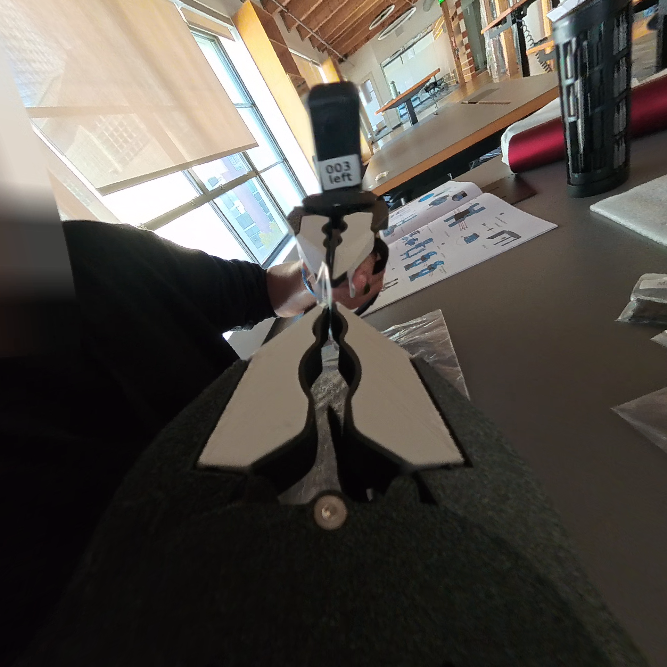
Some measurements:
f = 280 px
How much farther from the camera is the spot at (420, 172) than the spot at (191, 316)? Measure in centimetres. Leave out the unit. 62.0
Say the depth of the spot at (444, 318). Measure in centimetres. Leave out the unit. 31.4
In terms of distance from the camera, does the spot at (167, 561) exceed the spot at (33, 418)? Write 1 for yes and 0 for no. 0
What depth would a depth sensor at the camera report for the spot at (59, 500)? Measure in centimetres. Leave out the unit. 24.0
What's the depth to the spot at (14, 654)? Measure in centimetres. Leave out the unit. 20.8
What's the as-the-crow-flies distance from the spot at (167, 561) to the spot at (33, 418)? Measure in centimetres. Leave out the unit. 30.9
